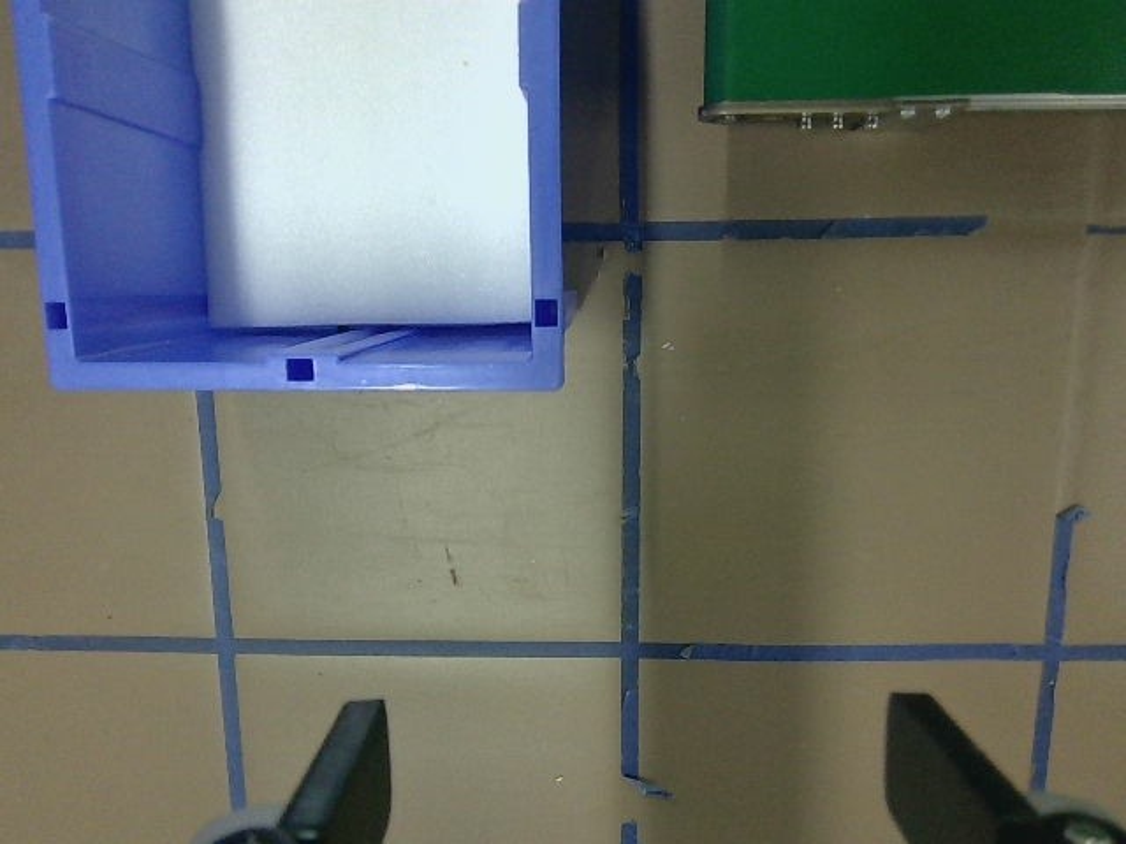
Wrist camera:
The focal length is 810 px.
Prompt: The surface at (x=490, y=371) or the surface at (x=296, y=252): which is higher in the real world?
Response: the surface at (x=490, y=371)

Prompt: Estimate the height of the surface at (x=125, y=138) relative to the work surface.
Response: 9.1 centimetres

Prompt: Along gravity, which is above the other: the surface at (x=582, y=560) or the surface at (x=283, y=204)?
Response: the surface at (x=283, y=204)

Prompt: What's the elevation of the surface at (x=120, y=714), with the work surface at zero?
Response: 0.0 centimetres

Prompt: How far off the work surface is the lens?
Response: 44.6 centimetres

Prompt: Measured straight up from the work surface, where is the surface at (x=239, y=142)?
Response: 3.1 centimetres

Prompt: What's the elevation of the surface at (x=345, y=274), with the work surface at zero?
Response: 3.1 centimetres

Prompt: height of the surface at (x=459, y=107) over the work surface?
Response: 2.8 centimetres

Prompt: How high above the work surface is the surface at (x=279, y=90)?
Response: 3.0 centimetres

